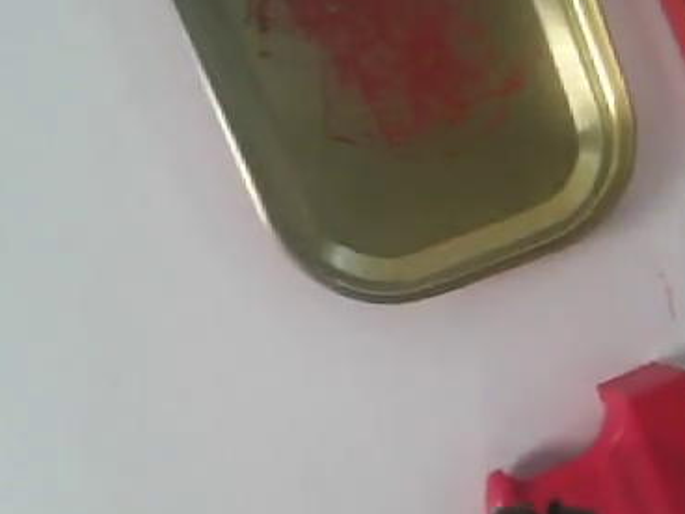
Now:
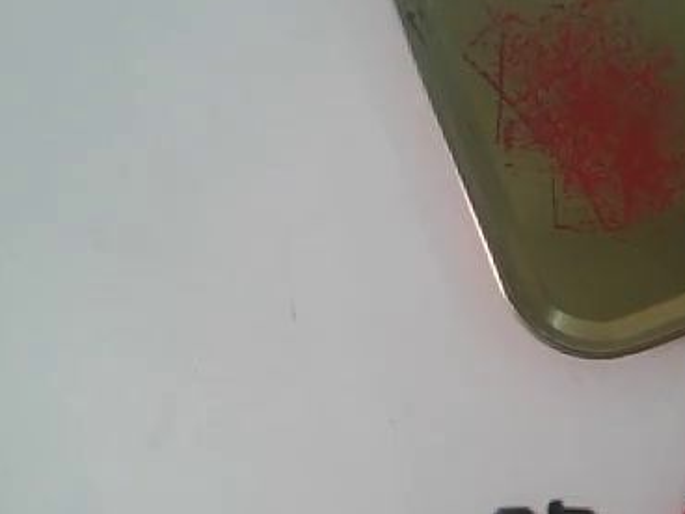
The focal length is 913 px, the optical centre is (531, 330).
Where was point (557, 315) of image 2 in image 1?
[337, 250]
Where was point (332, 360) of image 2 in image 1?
[21, 304]
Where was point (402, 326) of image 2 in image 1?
[125, 260]
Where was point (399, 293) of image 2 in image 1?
[118, 215]
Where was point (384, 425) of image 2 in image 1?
[101, 391]
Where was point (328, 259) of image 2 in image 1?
[11, 166]
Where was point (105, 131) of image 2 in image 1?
out of view
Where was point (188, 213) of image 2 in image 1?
out of view
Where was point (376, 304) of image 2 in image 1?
[86, 229]
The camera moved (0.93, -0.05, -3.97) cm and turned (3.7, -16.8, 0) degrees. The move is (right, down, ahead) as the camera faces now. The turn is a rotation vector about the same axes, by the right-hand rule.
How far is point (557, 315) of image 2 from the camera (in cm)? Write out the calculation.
In image 1: (337, 250)
Lens distortion: small
Without the rotation = (337, 250) rotated by (-3.7, 16.8, 0) degrees = (608, 310)
Parallax in x = 608 - 557 = 51 px
Pixels from centre = 608 - 531 = 77 px
Depth = (focal length × move right - pixels from centre × move ahead) / parallax = (913 × 0.93 - 77 × (-3.97)) / 51 = (849.09 - (-305.69)) / 51 = 1154.78 / 51 = 22.6 cm
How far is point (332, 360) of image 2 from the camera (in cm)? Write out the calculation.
In image 1: (21, 304)
Lens distortion: small
Without the rotation = (21, 304) rotated by (-3.7, 16.8, 0) degrees = (330, 363)
Parallax in y = 363 - 360 = 3 px, too small to triangulate
Depth by eye ≈ 23.1 cm
